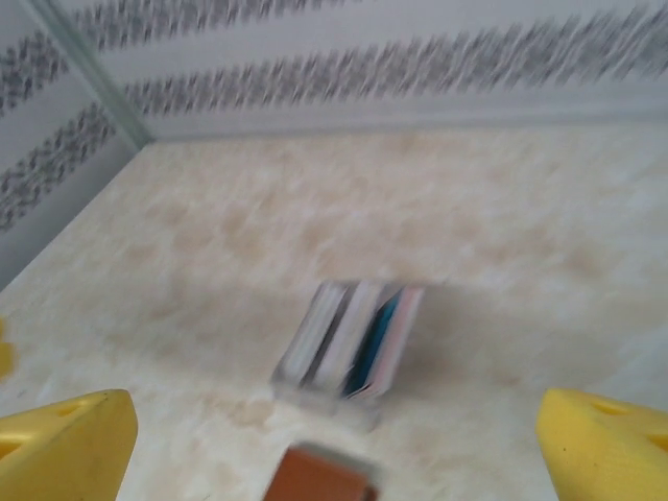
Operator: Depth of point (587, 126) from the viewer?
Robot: 48.5 cm.
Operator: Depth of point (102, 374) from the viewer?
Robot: 44.9 cm.
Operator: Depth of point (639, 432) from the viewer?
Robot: 6.9 cm.
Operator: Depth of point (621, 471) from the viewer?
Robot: 6.8 cm.
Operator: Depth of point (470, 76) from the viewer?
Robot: 53.8 cm.
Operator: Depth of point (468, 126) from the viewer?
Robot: 55.3 cm.
